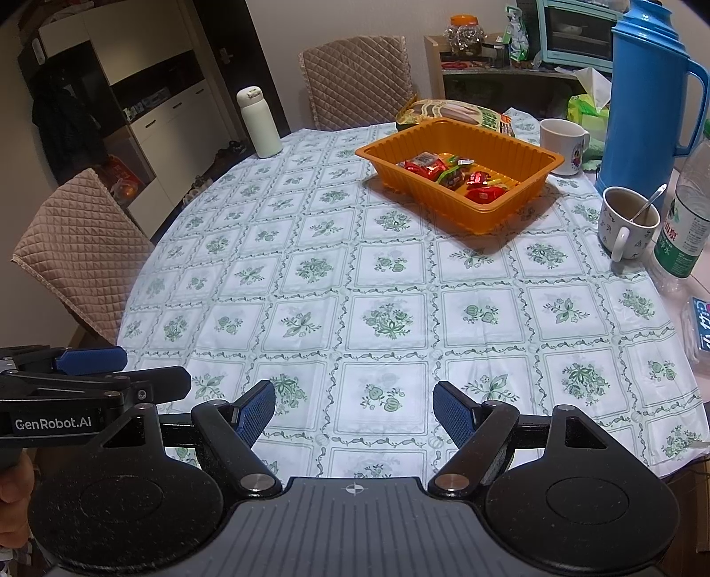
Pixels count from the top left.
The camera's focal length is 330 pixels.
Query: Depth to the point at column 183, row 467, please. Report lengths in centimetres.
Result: About 5.7 centimetres from the camera.
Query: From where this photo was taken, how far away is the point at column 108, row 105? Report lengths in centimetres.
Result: It's roughly 152.5 centimetres from the lens.
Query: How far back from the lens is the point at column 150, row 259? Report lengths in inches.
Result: 22.8 inches or so.
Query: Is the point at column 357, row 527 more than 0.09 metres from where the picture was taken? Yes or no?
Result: no
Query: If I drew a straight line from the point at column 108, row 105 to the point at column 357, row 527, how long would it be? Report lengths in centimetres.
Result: Straight line: 268.3 centimetres.
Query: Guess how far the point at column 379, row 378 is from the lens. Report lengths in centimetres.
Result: 31.6 centimetres or so.
